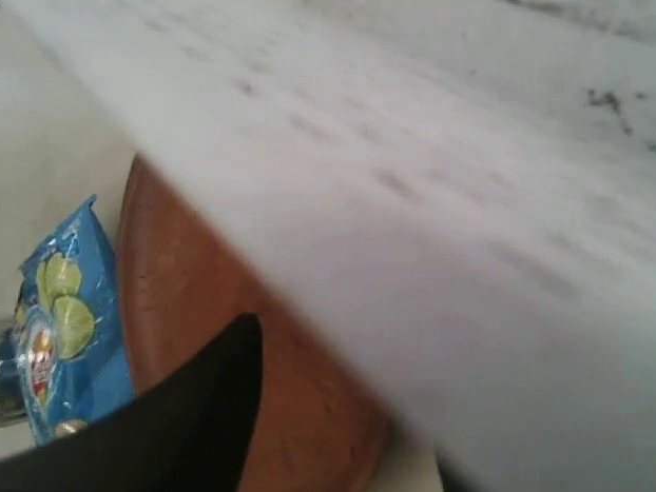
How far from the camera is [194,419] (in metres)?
0.074

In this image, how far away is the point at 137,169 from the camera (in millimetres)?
222

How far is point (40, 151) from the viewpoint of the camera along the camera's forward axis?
0.338 m

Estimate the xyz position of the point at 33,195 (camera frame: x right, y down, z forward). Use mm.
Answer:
(-199, -34, 355)

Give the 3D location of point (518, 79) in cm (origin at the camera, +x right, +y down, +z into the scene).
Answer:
(4.1, -3.6, 11.0)

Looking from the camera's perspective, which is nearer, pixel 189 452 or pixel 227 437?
pixel 189 452

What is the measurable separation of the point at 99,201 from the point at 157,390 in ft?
0.709

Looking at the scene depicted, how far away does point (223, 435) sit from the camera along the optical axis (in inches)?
3.45

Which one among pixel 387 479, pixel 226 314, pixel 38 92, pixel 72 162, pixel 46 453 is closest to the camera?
pixel 46 453

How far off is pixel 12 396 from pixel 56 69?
7.58 inches

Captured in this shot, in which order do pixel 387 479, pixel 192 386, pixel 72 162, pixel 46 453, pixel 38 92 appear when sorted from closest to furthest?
pixel 46 453 < pixel 192 386 < pixel 387 479 < pixel 72 162 < pixel 38 92

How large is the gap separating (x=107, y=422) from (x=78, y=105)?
0.851 feet

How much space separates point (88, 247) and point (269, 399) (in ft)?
0.440

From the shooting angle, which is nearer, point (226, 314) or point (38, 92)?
point (226, 314)

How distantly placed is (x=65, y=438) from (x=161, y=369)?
0.133 meters

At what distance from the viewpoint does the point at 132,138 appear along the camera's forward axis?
227mm

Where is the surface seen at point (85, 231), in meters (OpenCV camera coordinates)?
(-0.112, -0.007, 0.243)

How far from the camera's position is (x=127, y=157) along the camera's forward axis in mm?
247

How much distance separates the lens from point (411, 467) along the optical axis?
137 mm

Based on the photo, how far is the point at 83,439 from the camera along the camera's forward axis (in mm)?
67

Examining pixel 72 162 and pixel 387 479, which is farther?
pixel 72 162

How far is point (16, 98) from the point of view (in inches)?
14.52
